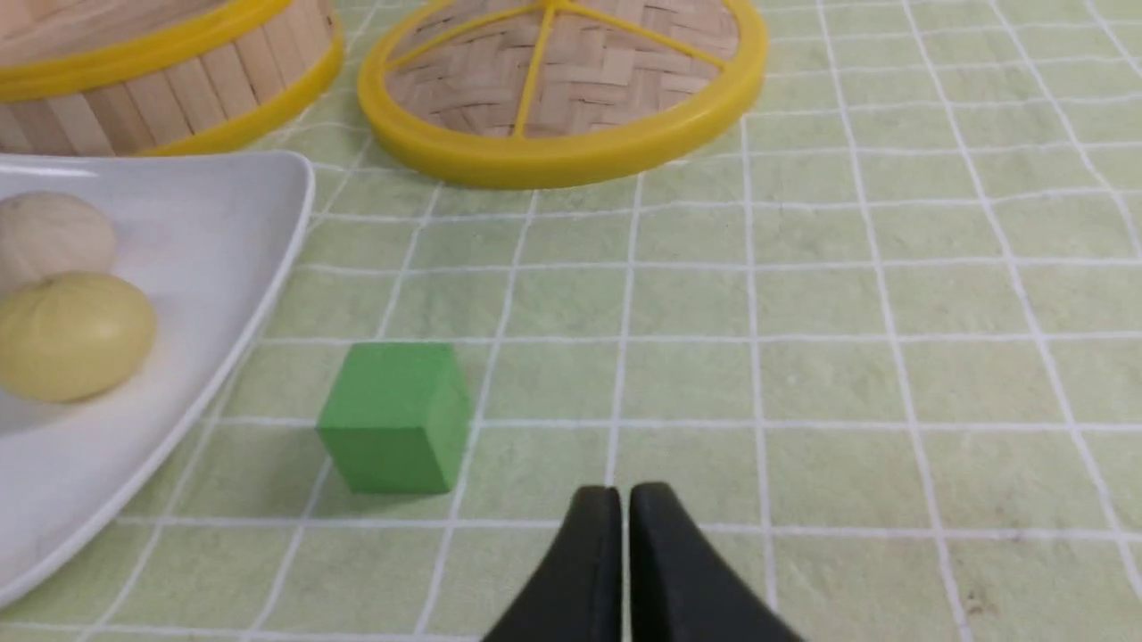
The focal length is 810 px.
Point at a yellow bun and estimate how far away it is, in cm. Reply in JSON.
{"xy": [77, 319], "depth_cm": 28.2}
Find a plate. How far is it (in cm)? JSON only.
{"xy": [208, 212], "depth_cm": 37.7}
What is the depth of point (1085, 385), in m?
0.270
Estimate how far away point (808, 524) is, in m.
0.242
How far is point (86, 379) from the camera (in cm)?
28.6
